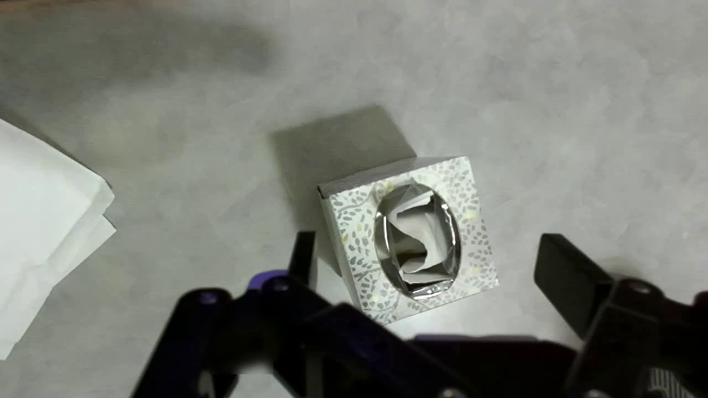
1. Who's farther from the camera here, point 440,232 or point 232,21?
Point 232,21
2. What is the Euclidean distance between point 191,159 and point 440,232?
26.4 centimetres
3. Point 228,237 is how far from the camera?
42.9 centimetres
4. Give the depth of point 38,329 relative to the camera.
41.7 centimetres
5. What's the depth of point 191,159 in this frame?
41.6 centimetres
